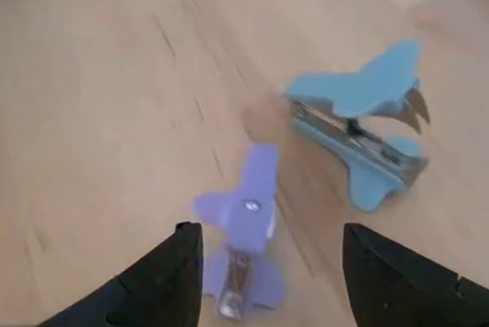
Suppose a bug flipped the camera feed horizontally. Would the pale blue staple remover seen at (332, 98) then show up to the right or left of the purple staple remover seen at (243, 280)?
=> Left
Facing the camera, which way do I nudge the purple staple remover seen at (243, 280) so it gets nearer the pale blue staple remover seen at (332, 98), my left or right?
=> Left
